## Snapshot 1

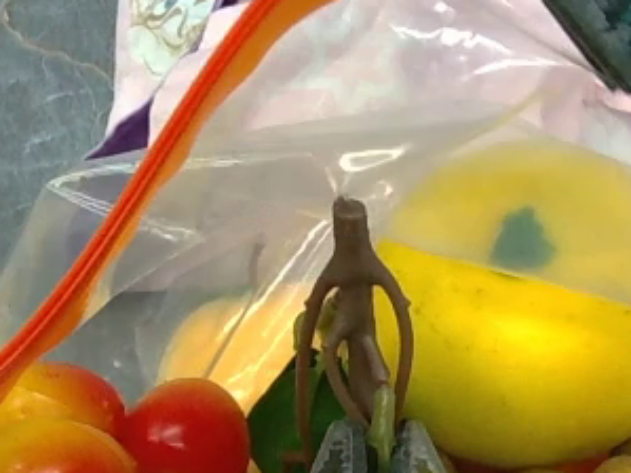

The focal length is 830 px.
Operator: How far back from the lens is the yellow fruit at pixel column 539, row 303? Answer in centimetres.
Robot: 16.9 cm
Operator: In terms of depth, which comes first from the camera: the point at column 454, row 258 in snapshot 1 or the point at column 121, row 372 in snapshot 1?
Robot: the point at column 454, row 258 in snapshot 1
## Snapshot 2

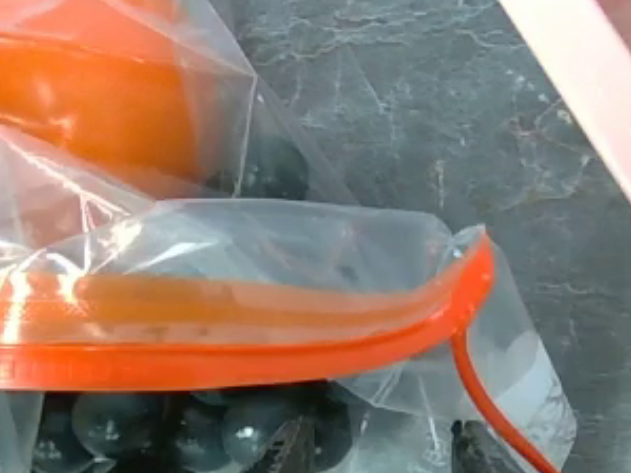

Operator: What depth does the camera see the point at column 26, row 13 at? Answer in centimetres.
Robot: 18.1 cm
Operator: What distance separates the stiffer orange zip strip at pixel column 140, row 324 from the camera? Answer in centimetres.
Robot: 11.4 cm
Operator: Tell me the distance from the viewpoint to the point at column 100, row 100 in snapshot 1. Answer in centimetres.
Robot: 38.2 cm
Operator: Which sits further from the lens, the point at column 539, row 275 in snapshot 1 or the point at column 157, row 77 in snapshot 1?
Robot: the point at column 157, row 77 in snapshot 1
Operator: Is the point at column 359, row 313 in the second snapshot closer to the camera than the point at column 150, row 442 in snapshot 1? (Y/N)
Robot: Y
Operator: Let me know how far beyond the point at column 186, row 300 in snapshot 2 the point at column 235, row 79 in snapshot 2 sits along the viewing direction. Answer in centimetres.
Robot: 9.0 cm
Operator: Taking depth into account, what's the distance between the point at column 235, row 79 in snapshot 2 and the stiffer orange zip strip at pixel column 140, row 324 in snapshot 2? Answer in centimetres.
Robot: 10.8 cm
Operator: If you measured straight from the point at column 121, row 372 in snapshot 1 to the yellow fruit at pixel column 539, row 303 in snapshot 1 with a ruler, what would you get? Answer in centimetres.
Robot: 15.9 cm
